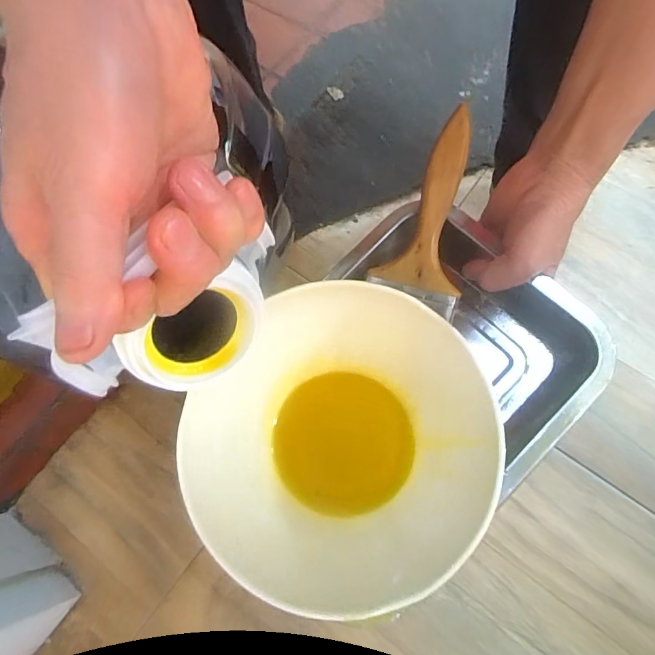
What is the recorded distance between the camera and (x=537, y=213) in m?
0.296

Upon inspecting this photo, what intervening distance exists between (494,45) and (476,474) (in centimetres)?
72.6

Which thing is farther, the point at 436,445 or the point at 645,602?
the point at 645,602

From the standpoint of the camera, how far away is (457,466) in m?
0.274

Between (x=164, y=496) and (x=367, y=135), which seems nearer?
(x=164, y=496)

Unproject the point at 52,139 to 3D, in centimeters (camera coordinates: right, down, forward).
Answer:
(-7.3, -5.0, 12.1)

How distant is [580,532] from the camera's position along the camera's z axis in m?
0.553

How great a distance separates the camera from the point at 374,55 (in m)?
0.703

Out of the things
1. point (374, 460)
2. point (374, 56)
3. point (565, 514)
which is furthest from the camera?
point (374, 56)

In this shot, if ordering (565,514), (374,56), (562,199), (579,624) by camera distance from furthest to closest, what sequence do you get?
(374,56) > (565,514) > (579,624) > (562,199)

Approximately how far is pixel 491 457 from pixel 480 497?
0.87 inches

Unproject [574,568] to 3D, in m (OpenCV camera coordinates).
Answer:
(0.288, 0.281, 0.533)

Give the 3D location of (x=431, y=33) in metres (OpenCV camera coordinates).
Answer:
(0.163, -0.461, 0.717)

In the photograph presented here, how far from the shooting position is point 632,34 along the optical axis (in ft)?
0.782

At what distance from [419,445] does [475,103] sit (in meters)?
0.628

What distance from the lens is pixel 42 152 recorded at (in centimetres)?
12.4

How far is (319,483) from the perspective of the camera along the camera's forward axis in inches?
12.74

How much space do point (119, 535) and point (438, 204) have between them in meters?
0.548

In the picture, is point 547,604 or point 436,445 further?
point 547,604

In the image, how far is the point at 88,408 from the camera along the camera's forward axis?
61.8cm

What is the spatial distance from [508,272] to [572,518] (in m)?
0.412

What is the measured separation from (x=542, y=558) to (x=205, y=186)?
58.2cm

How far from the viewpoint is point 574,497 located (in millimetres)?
574
